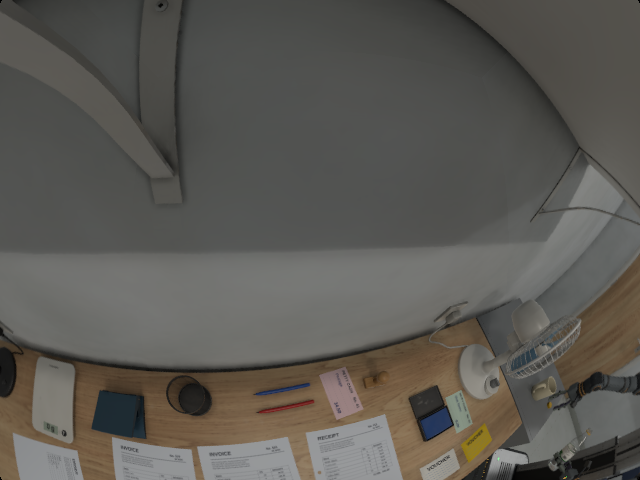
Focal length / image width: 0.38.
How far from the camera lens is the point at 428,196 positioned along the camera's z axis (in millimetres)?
229

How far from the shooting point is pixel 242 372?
49.9cm

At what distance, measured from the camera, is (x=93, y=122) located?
95mm

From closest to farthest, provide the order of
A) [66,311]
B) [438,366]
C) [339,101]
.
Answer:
[339,101] < [66,311] < [438,366]

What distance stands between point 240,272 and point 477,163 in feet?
0.920

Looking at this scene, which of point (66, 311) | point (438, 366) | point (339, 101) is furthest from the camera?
point (438, 366)

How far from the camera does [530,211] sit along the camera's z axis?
0.321m

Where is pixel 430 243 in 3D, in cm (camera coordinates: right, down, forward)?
(14.7, 0.5, 29.7)

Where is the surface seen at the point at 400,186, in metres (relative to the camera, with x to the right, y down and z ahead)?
(0.075, -0.050, 0.210)

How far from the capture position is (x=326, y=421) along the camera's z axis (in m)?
0.457

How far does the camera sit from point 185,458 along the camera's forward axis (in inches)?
12.08

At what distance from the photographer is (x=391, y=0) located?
0.090 m

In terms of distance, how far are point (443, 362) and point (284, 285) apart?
0.648 m

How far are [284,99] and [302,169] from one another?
0.184ft

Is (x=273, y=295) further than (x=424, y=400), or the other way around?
(x=424, y=400)

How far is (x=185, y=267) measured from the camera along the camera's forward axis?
0.219 m

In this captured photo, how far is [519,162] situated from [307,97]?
277mm

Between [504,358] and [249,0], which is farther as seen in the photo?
[504,358]

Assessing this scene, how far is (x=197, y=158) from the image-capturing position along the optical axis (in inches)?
5.69

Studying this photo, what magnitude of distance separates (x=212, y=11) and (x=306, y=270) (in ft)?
0.831

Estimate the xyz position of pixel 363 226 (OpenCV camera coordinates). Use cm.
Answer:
(4.4, -1.4, 23.9)

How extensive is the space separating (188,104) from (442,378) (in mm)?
828

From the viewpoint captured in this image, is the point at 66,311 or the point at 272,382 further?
the point at 272,382
